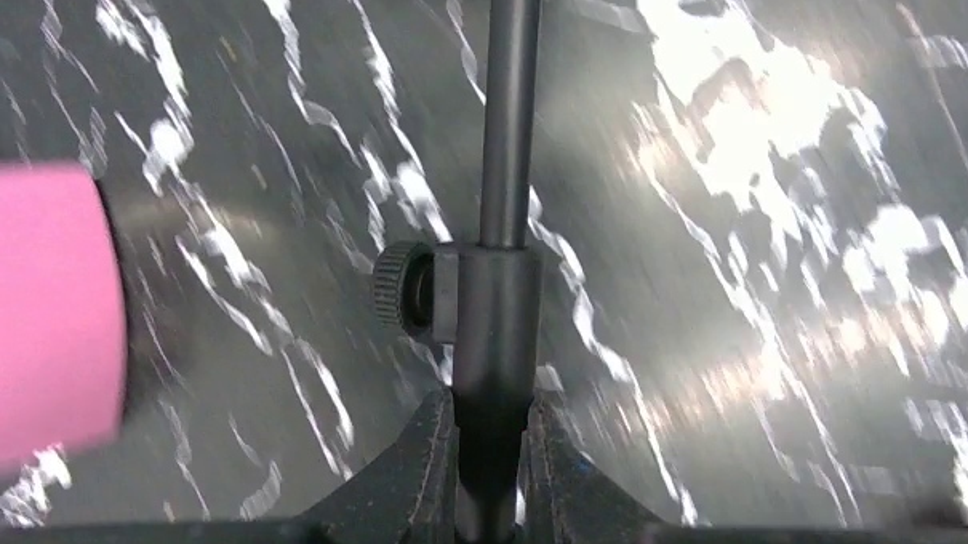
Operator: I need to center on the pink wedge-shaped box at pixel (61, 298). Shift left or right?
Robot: left
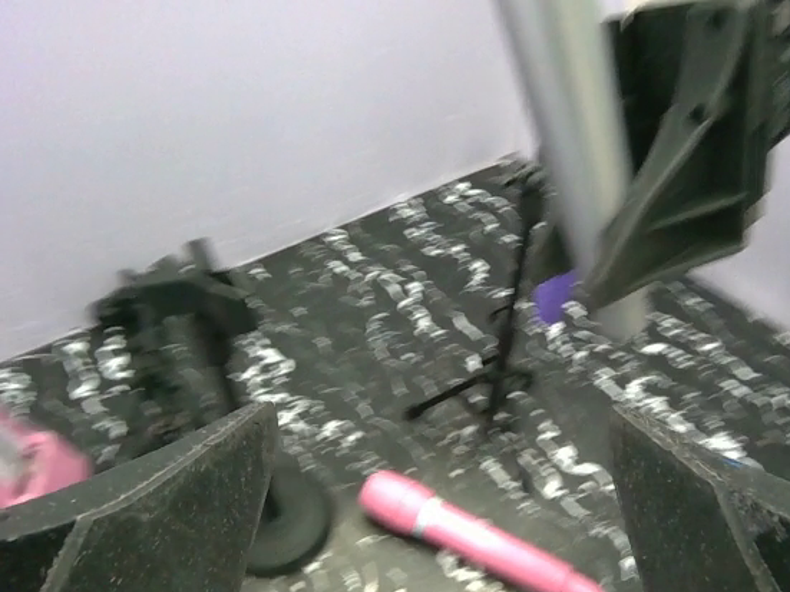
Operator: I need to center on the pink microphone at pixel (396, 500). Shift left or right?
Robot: left
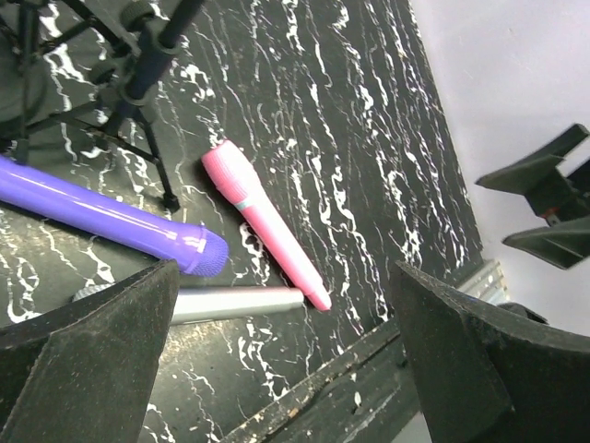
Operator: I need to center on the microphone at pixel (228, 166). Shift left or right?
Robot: left
